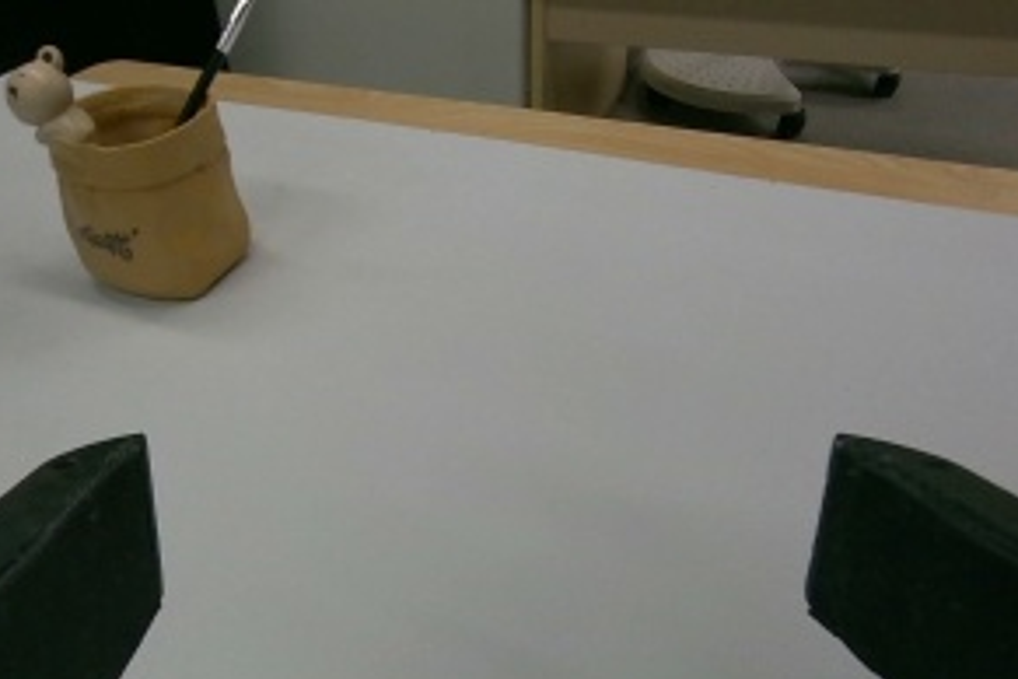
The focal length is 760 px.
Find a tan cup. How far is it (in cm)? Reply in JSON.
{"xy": [152, 201], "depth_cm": 32.3}
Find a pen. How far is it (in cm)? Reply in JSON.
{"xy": [197, 106], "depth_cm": 33.8}
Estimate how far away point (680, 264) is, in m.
0.344
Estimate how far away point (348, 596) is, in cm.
23.1
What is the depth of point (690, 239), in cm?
35.8
